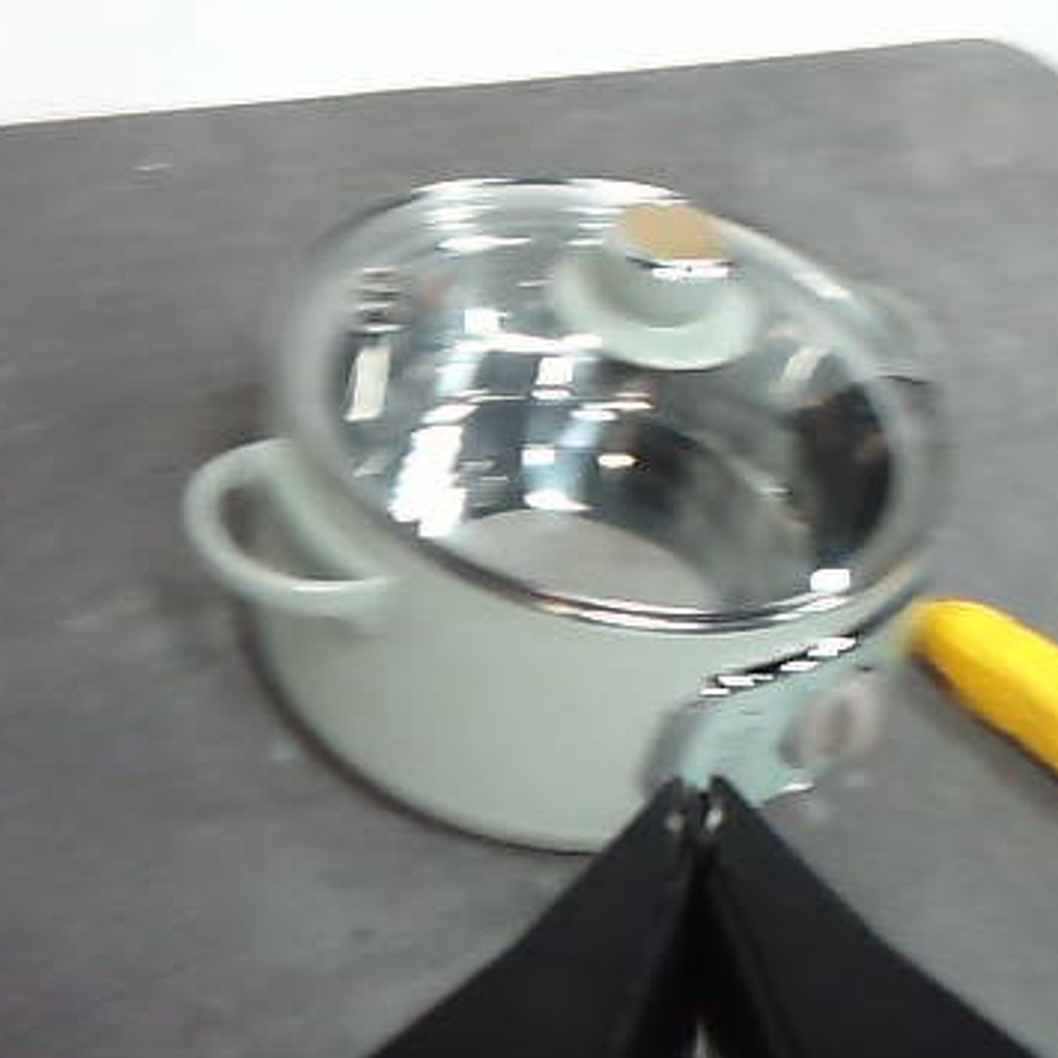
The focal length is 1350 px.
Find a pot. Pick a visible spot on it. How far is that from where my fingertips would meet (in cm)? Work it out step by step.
Where the fingertips would meet: at (694, 823), depth ≈ 13.3 cm
Pot: at (529, 683), depth ≈ 40.6 cm
Forward = object depth - fingertip depth = 40.6 - 13.3 = 27.3 cm
Right of the fingertips ≈ -5.0 cm
Down from the fingertips ≈ 1.3 cm
Total distance = √(forward² + right² + down²) = √(27.3² + (-5.0)² + 1.3²) = 27.8 cm
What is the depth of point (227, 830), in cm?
46.9
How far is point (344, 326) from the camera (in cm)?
45.4
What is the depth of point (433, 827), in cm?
48.8
